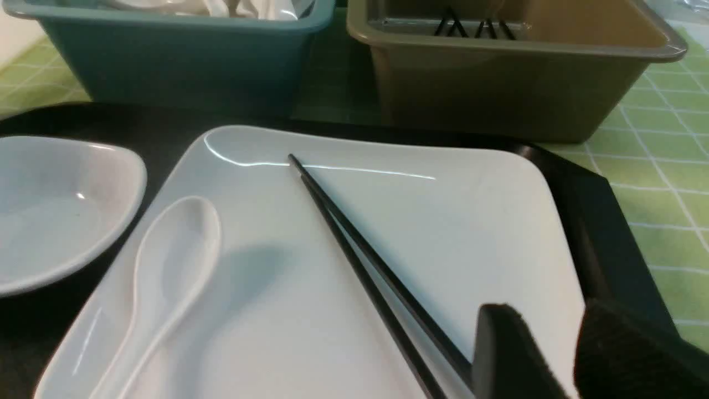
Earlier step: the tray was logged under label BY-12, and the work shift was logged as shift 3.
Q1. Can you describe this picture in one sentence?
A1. A white plate holding a white soup spoon and two black chopsticks sits on a black tray, with a small white dish to the left and two plastic bins behind on a green checked surface.

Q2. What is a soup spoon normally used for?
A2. It is used for scooping up and eating soup or other liquid food.

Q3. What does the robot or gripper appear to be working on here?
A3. It seems to be sorting or clearing tableware between the tray and the bins.

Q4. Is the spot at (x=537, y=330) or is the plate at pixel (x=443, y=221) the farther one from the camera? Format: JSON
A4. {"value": "plate at pixel (x=443, y=221)"}

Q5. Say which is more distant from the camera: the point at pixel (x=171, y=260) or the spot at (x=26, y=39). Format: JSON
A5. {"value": "spot at (x=26, y=39)"}

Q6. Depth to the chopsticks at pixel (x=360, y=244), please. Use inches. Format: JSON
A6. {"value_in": 11.7}

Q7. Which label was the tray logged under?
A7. Label BY-12

